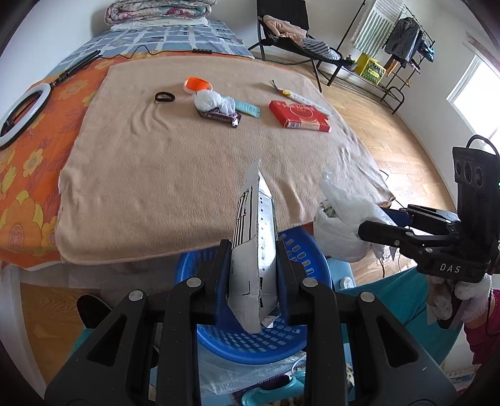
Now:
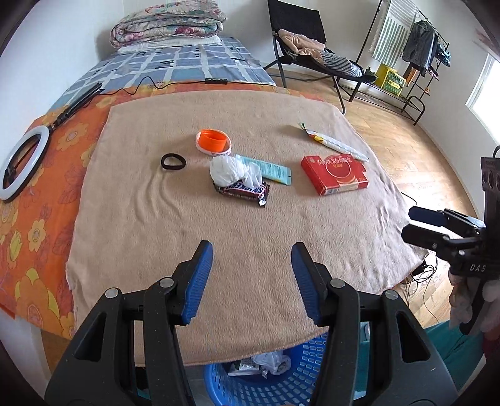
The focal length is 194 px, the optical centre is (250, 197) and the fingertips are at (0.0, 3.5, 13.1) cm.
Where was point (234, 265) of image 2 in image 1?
[208, 162]
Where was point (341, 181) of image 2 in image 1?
[303, 119]
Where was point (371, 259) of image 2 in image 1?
[333, 181]
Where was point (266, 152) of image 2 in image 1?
[240, 97]
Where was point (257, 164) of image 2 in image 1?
[232, 99]
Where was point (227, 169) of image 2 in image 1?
[208, 97]
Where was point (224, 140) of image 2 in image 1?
[207, 84]
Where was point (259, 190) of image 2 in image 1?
[232, 115]
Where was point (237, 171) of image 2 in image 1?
[216, 99]
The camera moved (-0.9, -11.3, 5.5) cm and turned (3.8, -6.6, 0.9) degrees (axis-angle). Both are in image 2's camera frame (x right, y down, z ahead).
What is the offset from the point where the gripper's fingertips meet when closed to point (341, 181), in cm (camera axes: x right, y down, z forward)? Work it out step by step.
Match in image 1: (303, 119)
Lens distortion: too large to triangulate
Depth ≈ 31.2 cm
Right of the camera ≈ 16.0 cm
Down from the camera ≈ -2.7 cm
From the fingertips = (right, down, depth) − fingertips = (16.0, -2.7, 31.2) − (0.0, 3.5, 13.1) = (16.0, -6.2, 18.1) cm
Would the fingertips close on that exact spot? no
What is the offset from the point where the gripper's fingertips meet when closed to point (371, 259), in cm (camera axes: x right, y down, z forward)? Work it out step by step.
Match in image 1: (333, 181)
Lens distortion: too large to triangulate
Depth ≈ 26.1 cm
Right of the camera ≈ 19.9 cm
Down from the camera ≈ 10.3 cm
From the fingertips = (right, down, depth) − fingertips = (19.9, 10.3, 26.1) − (0.0, 3.5, 13.1) = (19.9, 6.8, 13.0) cm
Would the fingertips close on that exact spot? no
